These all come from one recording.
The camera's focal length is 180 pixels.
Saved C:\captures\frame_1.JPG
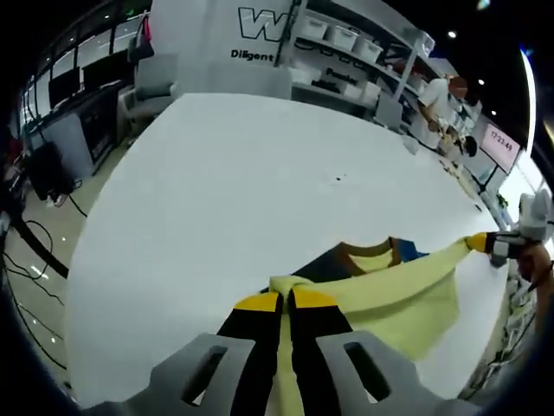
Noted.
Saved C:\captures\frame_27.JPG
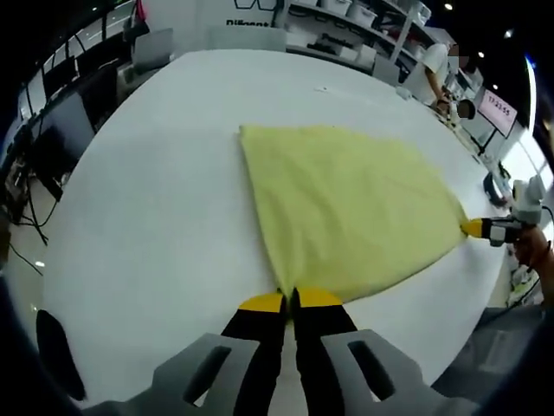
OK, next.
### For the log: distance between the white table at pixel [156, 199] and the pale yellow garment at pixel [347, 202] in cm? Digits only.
17.8

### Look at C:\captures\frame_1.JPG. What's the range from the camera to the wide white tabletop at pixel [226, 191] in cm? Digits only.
28.4

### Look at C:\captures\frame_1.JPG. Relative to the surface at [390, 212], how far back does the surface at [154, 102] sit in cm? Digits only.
90.5

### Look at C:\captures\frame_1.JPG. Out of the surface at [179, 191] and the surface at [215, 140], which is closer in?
surface at [179, 191]

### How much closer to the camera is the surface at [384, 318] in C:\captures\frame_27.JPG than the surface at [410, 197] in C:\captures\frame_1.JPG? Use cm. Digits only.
30.1

